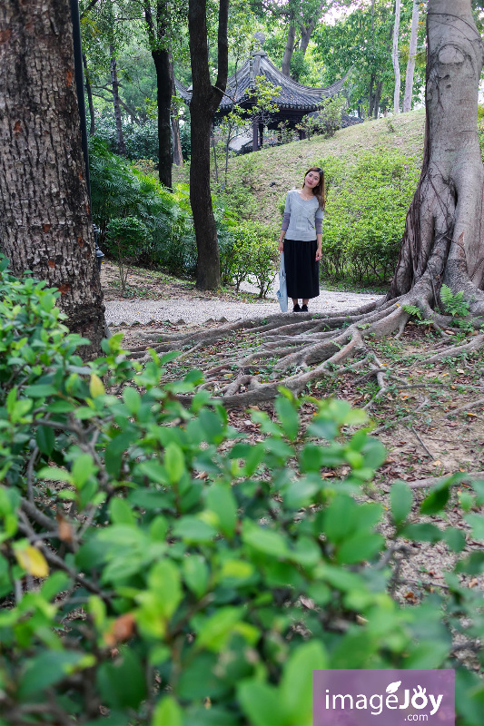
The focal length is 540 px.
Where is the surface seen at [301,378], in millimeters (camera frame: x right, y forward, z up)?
(444, 4016, -118)

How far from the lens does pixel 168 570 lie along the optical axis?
59 cm

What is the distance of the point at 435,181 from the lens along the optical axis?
5359mm

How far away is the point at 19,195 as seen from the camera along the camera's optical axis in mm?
2902

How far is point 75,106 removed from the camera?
2.95 m

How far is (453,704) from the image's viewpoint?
82 cm

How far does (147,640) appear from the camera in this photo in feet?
2.02

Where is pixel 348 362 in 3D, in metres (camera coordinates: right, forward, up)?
(0.88, 4.47, 0.00)

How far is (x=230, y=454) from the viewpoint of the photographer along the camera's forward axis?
3.41 feet

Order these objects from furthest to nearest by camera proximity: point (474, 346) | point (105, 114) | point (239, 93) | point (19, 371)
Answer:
point (105, 114) > point (239, 93) > point (474, 346) > point (19, 371)

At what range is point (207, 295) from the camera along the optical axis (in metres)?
9.48

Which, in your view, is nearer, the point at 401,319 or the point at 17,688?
the point at 17,688

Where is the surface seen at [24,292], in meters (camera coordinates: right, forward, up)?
(-0.76, 1.90, 0.25)

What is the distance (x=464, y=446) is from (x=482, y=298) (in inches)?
84.4

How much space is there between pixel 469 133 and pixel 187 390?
528 cm

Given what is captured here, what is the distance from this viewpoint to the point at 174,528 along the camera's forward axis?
70 centimetres

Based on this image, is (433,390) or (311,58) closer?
(433,390)

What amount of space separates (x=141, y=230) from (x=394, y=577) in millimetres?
8963

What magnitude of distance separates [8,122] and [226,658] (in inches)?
116

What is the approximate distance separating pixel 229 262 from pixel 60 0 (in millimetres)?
8355

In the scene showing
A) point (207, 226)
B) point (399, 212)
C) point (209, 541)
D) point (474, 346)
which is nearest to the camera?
point (209, 541)

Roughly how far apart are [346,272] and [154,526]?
1274 cm

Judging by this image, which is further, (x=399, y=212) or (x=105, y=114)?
(x=105, y=114)
